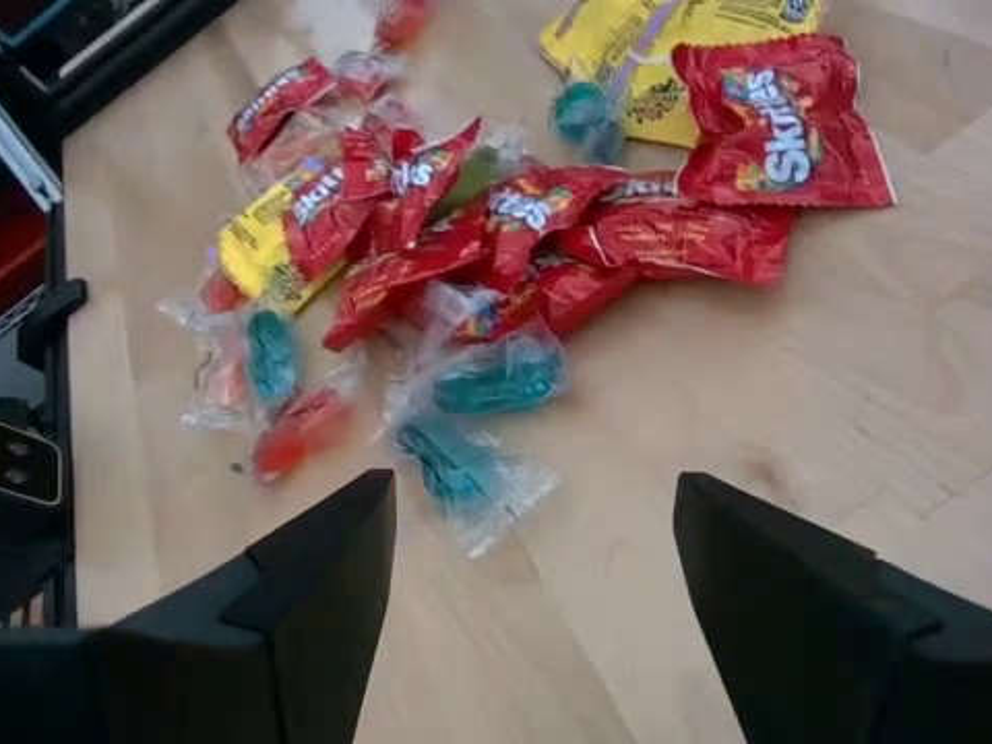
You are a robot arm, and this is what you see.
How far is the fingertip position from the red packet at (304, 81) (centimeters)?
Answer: 39.8
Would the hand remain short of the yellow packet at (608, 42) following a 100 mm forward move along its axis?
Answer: yes
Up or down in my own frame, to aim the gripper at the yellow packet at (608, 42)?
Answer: up
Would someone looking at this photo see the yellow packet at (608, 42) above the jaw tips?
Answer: yes
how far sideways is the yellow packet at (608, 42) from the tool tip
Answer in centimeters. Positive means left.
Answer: -5.3
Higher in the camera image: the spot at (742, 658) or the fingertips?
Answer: the fingertips
